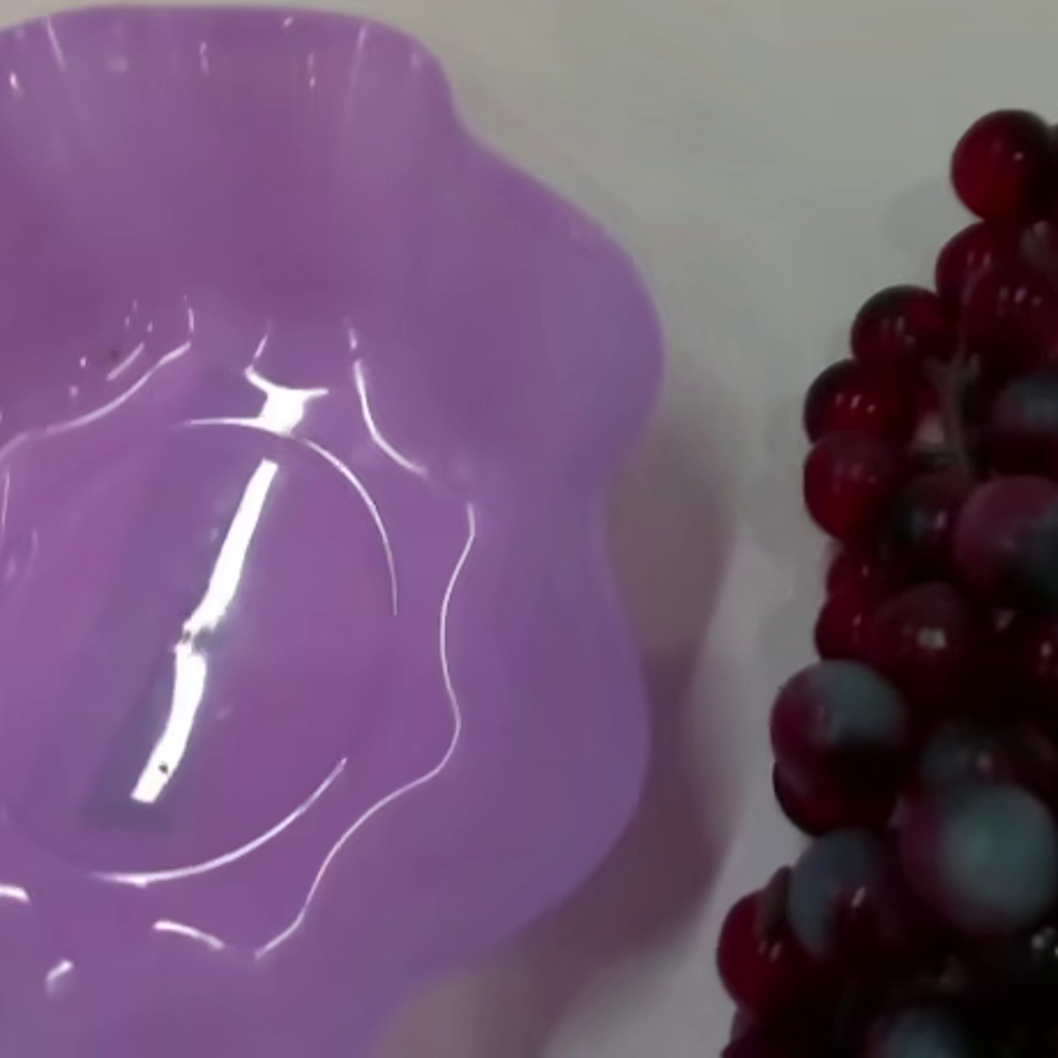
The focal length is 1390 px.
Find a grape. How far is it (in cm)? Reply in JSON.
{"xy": [1010, 157], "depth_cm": 23.0}
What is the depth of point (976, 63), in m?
0.273
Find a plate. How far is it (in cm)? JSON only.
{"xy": [277, 383], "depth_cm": 28.0}
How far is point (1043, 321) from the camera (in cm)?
21.0
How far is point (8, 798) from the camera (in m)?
0.262
